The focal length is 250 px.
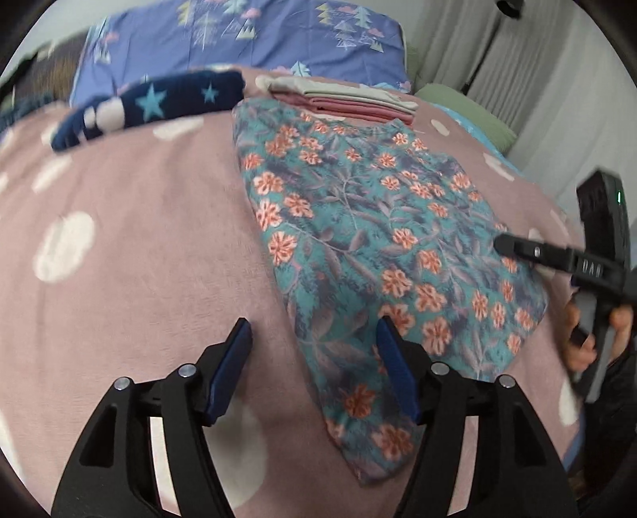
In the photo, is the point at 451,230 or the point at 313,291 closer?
the point at 313,291

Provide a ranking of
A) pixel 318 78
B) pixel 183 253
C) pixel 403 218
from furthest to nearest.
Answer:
1. pixel 318 78
2. pixel 403 218
3. pixel 183 253

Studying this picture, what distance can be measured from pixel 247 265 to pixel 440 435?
0.410ft

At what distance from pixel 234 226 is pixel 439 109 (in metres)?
0.901

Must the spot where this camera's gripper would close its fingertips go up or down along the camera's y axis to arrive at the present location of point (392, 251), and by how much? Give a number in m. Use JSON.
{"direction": "up", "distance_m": 0.039}

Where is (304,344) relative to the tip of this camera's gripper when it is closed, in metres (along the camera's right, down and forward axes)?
(-0.005, 0.007, -0.018)

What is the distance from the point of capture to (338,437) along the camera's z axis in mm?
92

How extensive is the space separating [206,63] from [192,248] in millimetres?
915

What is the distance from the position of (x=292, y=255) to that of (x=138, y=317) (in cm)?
9.3

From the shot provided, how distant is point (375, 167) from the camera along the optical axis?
0.206 meters

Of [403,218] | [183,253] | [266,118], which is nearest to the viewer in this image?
[183,253]

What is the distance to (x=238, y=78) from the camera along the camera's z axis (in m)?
0.276

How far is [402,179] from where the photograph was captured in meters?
0.202

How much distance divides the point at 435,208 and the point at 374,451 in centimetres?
18.2

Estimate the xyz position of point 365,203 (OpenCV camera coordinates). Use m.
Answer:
(0.037, -0.039, 0.172)

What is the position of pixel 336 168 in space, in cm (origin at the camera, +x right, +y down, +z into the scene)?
(1.8, -7.4, 19.2)

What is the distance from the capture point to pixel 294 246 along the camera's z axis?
13.0 centimetres

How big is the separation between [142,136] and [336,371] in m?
0.299

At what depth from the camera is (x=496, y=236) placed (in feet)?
0.560

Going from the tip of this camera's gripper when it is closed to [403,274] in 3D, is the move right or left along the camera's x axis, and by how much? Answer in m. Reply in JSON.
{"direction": "right", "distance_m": 0.054}

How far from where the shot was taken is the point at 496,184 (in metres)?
0.292

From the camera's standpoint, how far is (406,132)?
265 millimetres

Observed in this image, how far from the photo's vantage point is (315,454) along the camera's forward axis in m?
0.086

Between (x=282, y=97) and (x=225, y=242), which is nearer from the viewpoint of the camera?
(x=225, y=242)

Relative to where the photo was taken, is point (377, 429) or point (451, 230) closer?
point (377, 429)

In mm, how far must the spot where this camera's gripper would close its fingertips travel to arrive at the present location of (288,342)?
20

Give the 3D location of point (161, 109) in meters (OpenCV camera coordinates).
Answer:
(-0.228, -0.220, 0.258)
